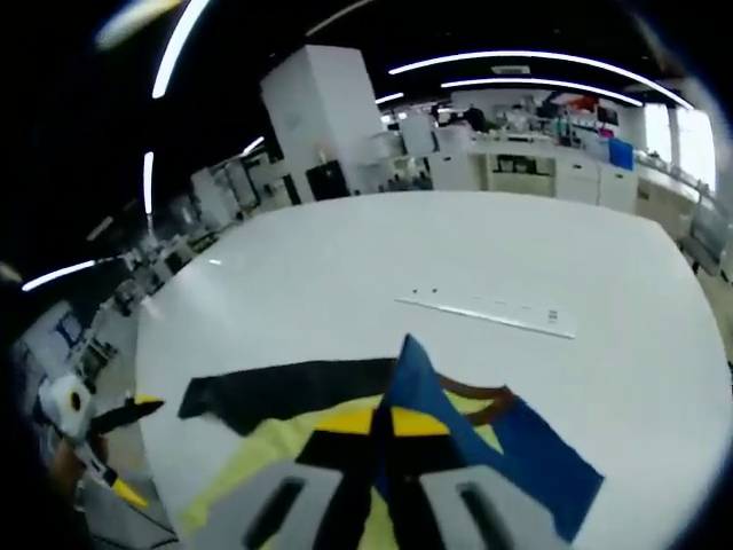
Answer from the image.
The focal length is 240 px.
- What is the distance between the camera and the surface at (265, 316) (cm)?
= 47.9
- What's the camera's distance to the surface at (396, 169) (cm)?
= 265.1
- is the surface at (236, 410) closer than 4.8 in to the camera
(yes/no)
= no
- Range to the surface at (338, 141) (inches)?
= 93.0
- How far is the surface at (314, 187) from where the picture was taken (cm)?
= 248.3
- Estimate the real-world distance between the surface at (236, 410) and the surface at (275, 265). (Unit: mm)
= 489
